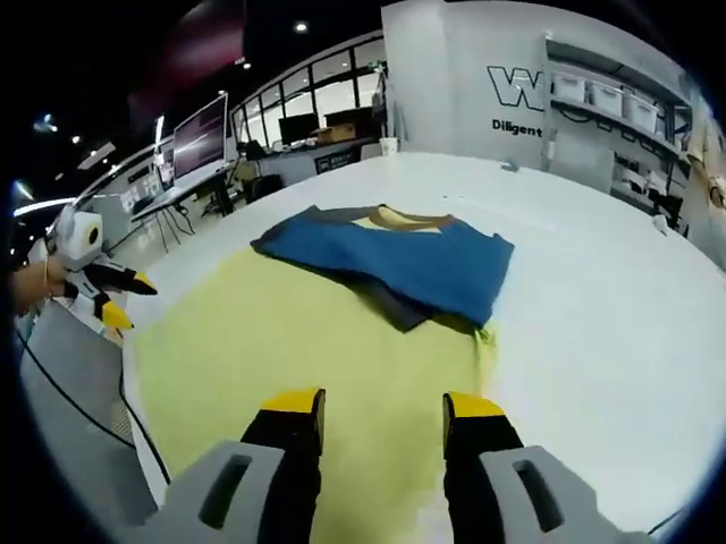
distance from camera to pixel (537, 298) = 20.1 cm
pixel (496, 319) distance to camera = 18.8 cm
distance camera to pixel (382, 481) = 10.1 cm
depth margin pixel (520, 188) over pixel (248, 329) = 28.2 cm
